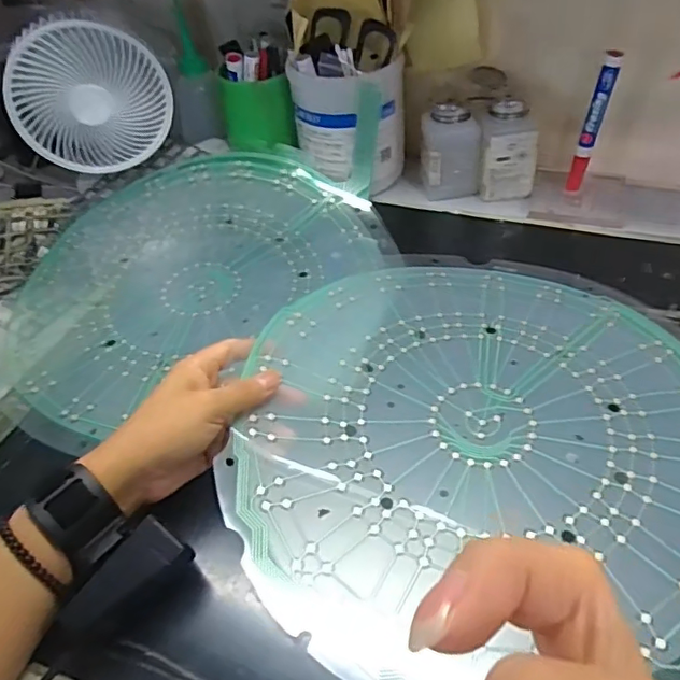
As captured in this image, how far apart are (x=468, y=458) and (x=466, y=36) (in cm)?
41.4

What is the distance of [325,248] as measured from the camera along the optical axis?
0.591 metres

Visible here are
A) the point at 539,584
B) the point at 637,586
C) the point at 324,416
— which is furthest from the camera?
the point at 324,416

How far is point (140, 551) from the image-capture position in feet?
1.128

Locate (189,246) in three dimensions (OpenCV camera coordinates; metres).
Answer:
(-0.147, -0.092, 0.592)

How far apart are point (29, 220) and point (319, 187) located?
0.295 meters

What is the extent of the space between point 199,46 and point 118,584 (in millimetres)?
555

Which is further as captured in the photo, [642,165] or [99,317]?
[642,165]

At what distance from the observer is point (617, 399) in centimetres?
43.9

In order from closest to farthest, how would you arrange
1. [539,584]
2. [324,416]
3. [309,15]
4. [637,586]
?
[539,584], [637,586], [324,416], [309,15]

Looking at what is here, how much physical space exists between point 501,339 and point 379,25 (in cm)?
30.4

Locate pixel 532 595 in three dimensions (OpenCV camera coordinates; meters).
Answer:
(0.033, 0.043, 0.104)

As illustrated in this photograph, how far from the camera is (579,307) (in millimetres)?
506

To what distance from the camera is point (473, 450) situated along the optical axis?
16.42 inches

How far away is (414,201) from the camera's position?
2.071 ft

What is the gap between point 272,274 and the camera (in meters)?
0.567

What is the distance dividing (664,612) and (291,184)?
0.483 m

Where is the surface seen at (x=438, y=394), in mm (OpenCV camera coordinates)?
(73, 40, 452)

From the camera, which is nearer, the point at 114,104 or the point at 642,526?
the point at 642,526

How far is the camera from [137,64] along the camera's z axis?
564 mm

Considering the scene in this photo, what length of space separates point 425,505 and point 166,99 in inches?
17.76

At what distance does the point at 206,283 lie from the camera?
562 mm

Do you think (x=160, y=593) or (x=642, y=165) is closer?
(x=160, y=593)
